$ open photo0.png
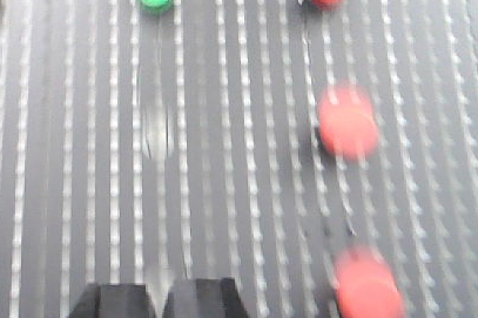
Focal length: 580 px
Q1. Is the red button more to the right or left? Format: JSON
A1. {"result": "right"}

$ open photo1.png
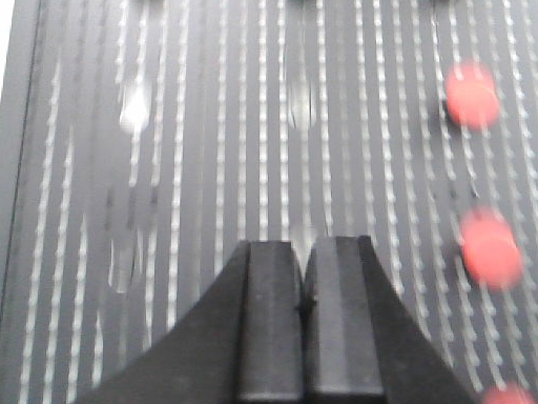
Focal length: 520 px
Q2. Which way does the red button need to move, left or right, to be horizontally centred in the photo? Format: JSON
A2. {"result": "left"}

